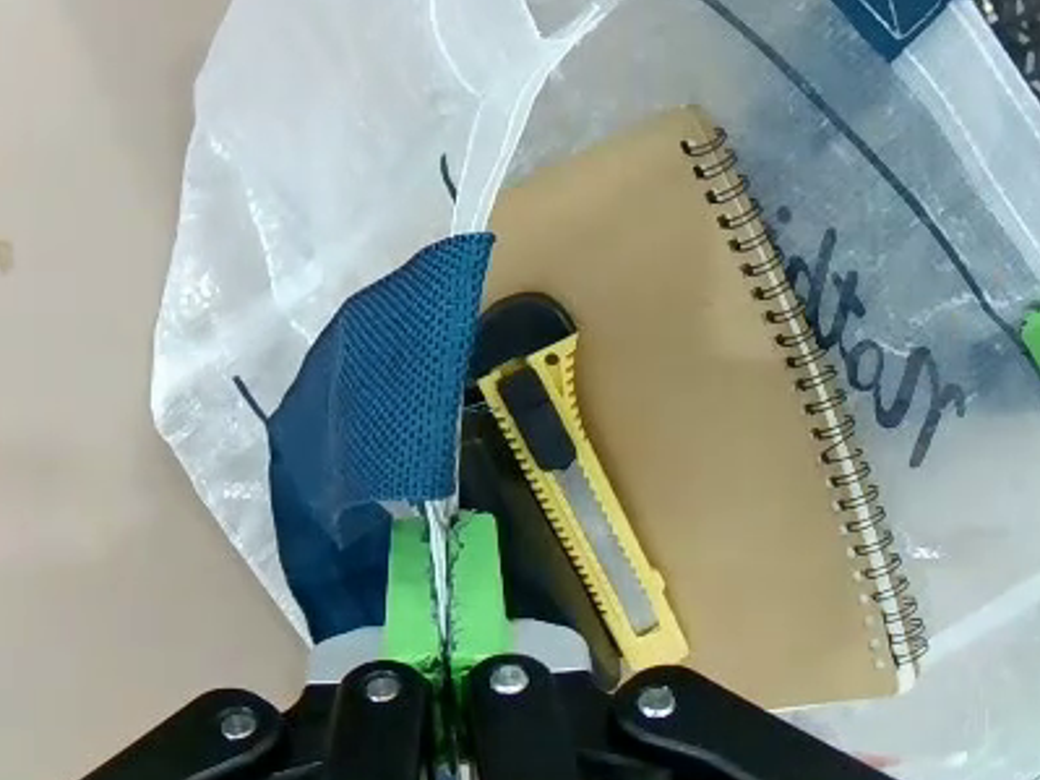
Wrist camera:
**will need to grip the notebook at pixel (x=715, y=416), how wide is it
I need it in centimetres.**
6.2

